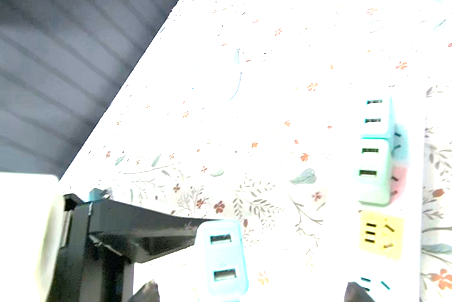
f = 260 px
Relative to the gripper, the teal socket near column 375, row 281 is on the right.
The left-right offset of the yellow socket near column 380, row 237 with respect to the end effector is 11.1cm to the right.
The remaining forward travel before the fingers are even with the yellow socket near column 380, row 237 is 9.8cm.
